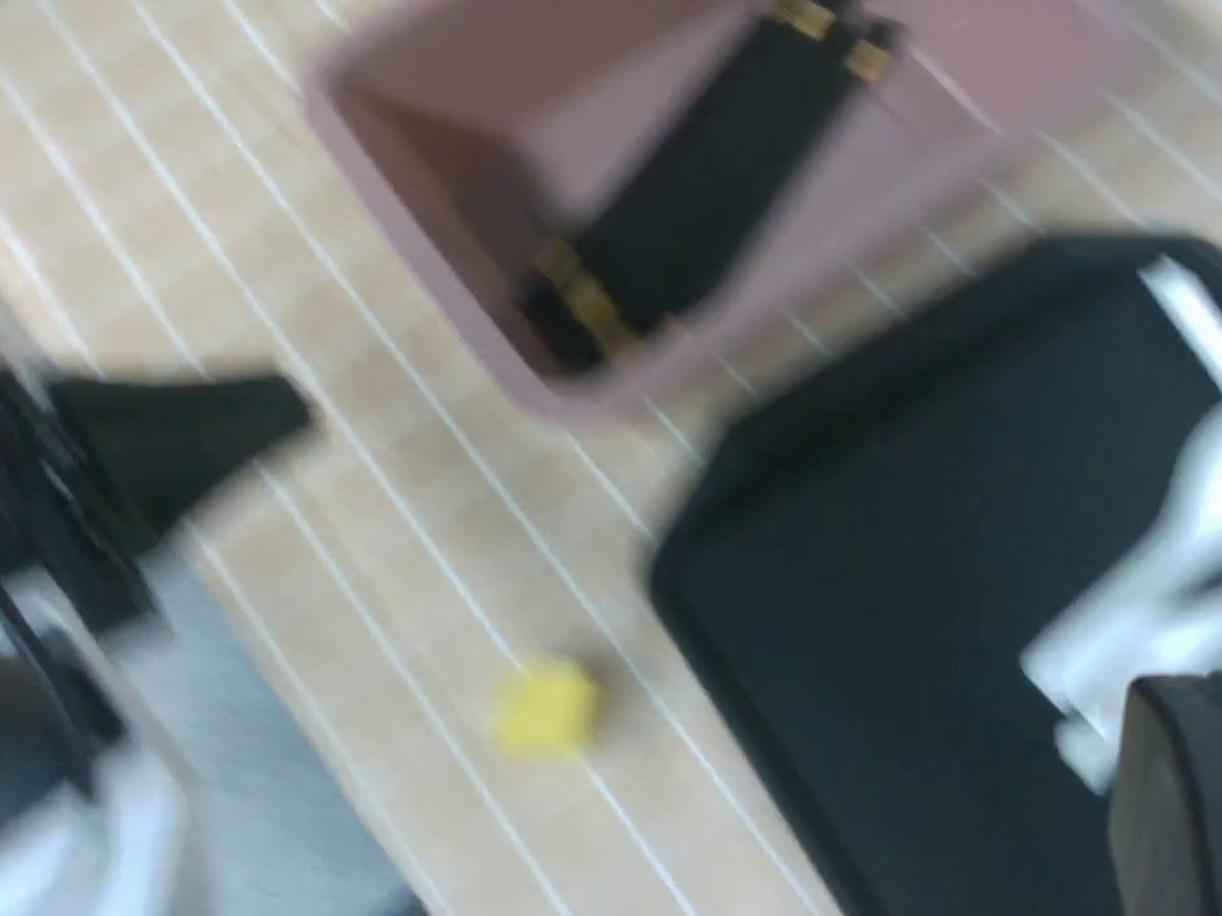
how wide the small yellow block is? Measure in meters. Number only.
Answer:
0.041
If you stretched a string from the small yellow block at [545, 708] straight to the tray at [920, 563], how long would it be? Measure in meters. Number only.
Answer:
0.169
